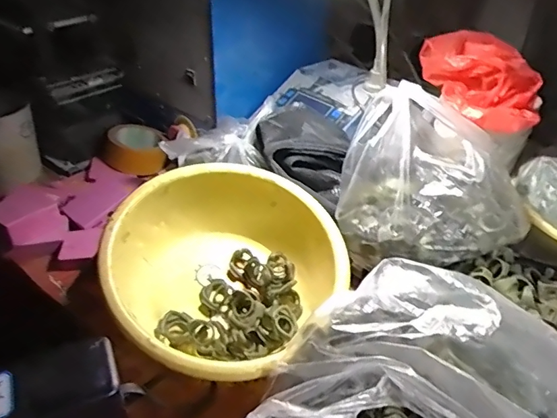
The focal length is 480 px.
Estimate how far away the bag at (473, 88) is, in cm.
58.6
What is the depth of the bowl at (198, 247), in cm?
46.8
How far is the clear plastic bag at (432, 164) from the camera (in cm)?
50.9
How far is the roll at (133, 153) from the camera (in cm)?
79.5
